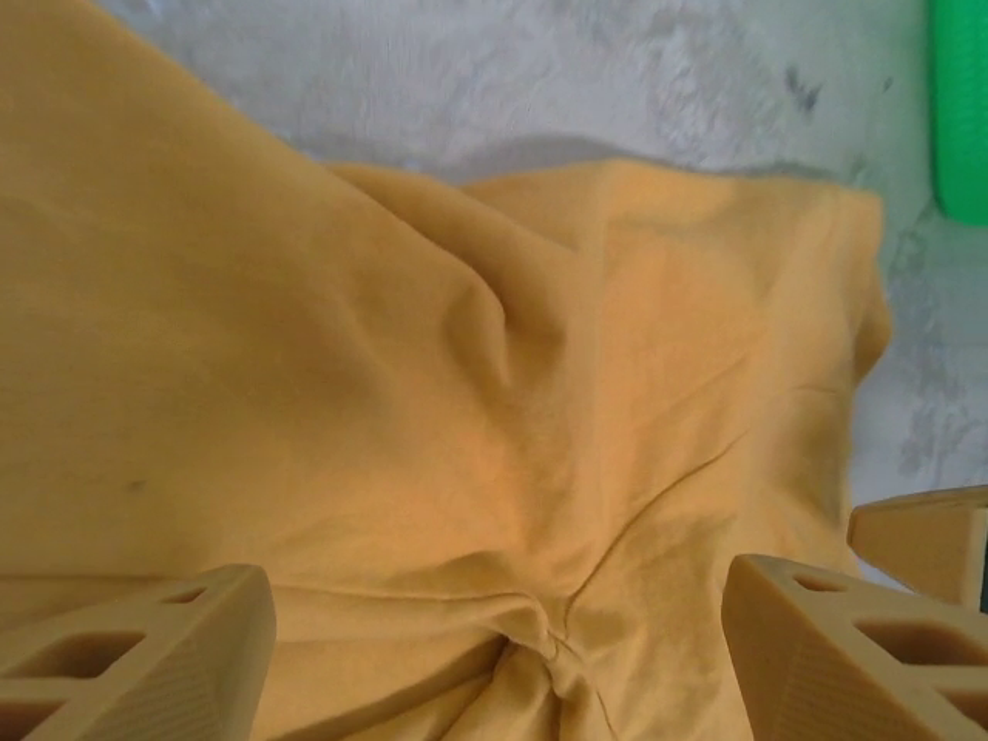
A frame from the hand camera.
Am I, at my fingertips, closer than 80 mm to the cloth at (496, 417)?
yes
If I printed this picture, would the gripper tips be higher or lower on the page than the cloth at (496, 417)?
lower
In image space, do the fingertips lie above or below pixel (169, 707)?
above
